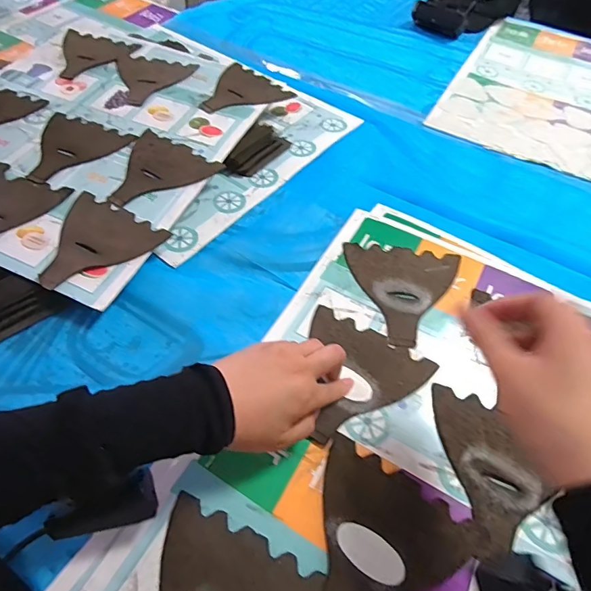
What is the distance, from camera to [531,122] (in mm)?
693

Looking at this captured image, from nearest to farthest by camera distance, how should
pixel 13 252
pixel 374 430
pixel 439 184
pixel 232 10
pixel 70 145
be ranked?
pixel 374 430
pixel 13 252
pixel 70 145
pixel 439 184
pixel 232 10

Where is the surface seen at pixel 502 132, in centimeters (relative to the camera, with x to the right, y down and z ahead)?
(29.8, -23.7, 66.4)

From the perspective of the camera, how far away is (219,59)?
0.738 meters

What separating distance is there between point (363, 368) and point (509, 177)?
368 mm

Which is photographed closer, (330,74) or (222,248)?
(222,248)

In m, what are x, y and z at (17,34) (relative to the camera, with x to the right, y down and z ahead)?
(-0.503, -0.474, 0.739)

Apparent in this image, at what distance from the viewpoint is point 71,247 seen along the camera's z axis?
43.2cm

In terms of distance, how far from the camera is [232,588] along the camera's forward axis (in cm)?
29.6

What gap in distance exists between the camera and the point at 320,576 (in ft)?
1.001

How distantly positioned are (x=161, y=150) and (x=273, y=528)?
0.448 meters

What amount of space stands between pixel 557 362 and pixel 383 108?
537 mm

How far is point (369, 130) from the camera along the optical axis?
0.634 metres

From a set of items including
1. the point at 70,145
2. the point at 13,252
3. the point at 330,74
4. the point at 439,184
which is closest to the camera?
the point at 13,252

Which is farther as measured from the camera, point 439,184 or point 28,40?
point 28,40

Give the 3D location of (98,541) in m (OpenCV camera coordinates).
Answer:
(-0.146, 0.181, 0.302)

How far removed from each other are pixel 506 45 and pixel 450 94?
220 millimetres

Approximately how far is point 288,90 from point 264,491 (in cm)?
56.4

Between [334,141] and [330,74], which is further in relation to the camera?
[330,74]

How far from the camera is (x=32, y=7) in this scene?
77.9 cm

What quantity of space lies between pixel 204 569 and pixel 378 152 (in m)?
0.522

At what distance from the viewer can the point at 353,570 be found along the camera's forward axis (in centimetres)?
31.0

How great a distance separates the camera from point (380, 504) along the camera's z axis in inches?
13.42
